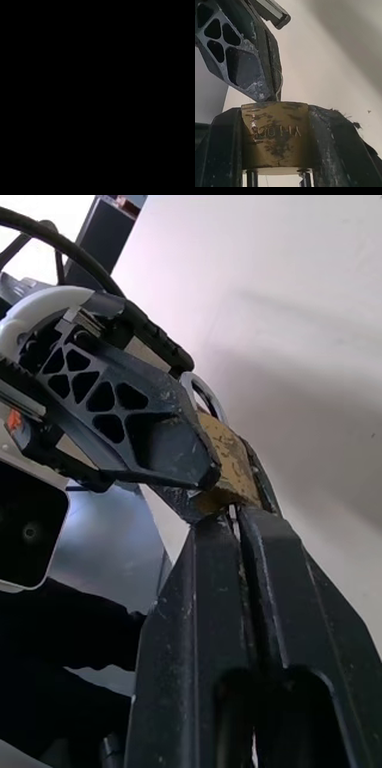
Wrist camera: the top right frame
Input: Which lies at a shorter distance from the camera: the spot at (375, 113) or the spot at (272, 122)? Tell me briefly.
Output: It's the spot at (272, 122).
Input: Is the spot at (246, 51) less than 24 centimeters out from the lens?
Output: yes
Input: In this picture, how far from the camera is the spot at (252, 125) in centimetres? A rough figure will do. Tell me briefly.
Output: 9 centimeters.
